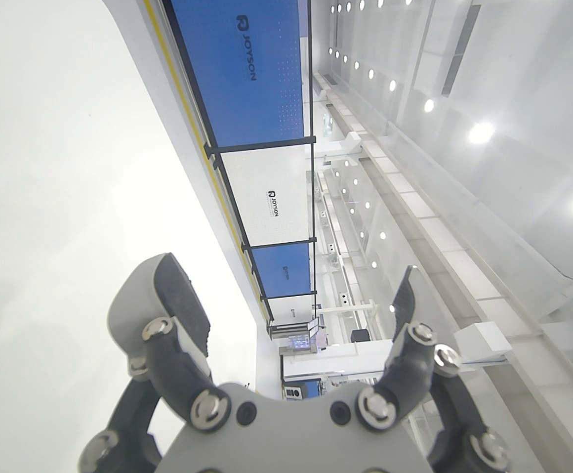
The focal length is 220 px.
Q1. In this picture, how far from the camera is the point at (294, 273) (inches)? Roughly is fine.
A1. 104 in

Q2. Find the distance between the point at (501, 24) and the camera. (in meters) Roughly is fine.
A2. 2.52 m

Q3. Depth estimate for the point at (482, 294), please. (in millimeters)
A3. 3168 mm

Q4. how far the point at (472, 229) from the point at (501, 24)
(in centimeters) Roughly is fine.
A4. 247 cm

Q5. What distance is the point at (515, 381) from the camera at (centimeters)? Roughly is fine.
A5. 259 cm

